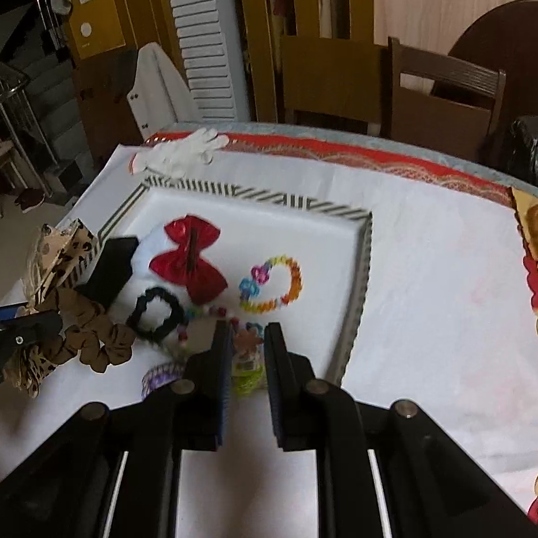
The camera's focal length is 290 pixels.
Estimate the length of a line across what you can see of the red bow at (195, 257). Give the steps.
Real size ≈ 8.5 cm
Edges: (169, 237), (226, 281)
Apparent size = √((226 - 169)² + (281 - 237)²) = 72 px
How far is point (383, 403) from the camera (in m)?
0.22
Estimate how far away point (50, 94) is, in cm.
203.2
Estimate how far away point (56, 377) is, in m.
0.27
